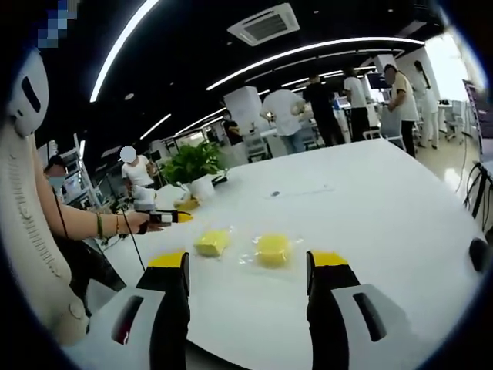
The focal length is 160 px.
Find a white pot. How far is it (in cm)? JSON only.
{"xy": [201, 188], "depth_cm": 89.2}
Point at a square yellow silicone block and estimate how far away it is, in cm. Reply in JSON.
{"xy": [211, 246], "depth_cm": 42.3}
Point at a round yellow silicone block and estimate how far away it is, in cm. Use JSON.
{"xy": [273, 247], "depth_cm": 34.6}
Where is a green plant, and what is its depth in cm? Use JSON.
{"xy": [196, 162], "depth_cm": 84.3}
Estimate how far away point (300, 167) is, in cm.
86.2
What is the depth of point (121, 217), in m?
0.362
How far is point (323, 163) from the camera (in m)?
0.800
